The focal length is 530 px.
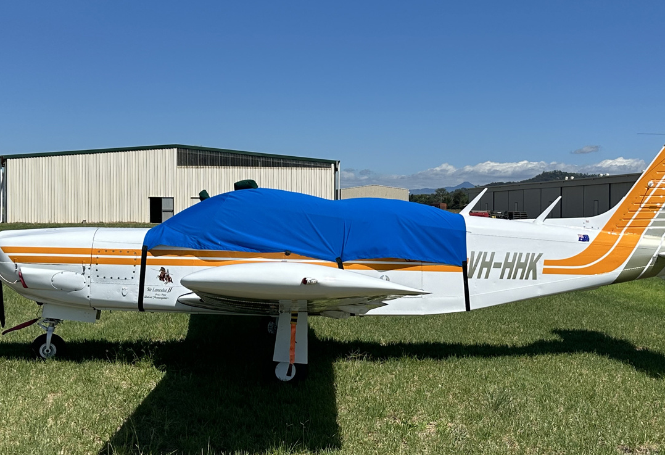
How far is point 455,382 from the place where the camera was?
6.18 metres

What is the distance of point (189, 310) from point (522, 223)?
15.1 ft

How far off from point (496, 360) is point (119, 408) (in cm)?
466

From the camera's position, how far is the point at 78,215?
38.8 meters

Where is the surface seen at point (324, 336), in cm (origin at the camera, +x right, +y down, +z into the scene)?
(-11, 178, 862)

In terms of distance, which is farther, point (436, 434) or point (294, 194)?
point (294, 194)

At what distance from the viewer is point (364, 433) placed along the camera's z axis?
15.9 ft

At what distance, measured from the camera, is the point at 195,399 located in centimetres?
558

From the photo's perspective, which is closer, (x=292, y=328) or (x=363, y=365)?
(x=292, y=328)

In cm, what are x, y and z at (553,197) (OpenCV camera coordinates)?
(2224, -297, 5127)

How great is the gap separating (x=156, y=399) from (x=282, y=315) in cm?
151

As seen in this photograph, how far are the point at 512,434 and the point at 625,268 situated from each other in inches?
151

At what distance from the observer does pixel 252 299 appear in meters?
5.59

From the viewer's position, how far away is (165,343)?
7.97 meters

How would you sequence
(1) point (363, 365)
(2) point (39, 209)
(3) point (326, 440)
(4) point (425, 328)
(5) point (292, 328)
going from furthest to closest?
(2) point (39, 209)
(4) point (425, 328)
(1) point (363, 365)
(5) point (292, 328)
(3) point (326, 440)

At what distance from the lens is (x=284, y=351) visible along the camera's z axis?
595cm

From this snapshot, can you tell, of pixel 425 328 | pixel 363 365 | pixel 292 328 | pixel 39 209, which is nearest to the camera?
pixel 292 328

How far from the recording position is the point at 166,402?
5.54 meters

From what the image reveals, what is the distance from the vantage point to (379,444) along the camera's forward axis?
4624 millimetres

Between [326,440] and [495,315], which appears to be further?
[495,315]

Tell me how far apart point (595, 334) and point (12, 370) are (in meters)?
8.54

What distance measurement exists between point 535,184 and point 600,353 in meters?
49.9

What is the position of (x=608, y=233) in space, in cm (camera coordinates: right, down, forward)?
(402, 8, 734)
